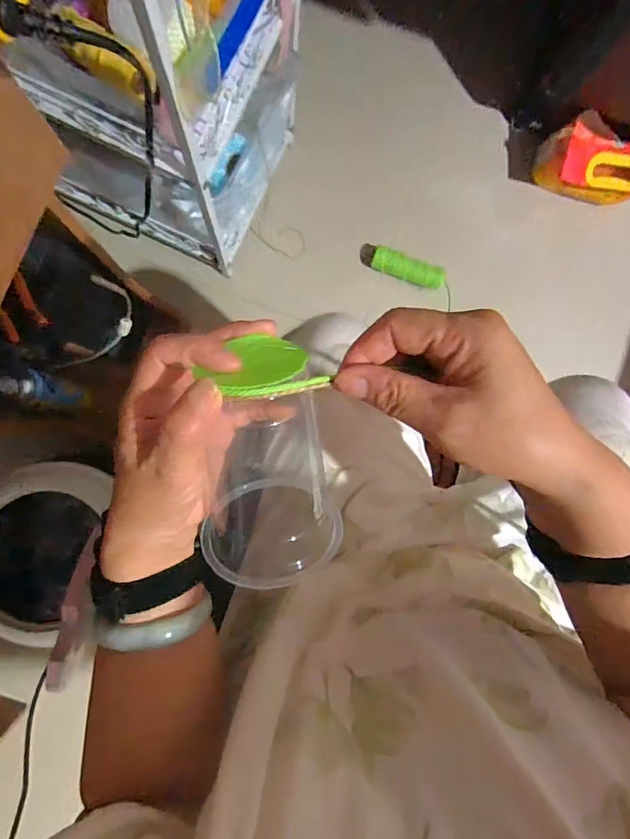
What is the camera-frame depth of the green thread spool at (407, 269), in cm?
95.7
